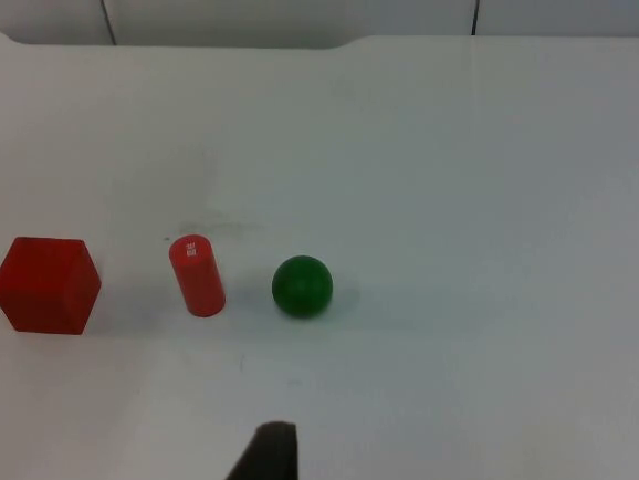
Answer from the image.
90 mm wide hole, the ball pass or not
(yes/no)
Yes.
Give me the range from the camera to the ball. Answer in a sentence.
The ball sits about 459 mm away.
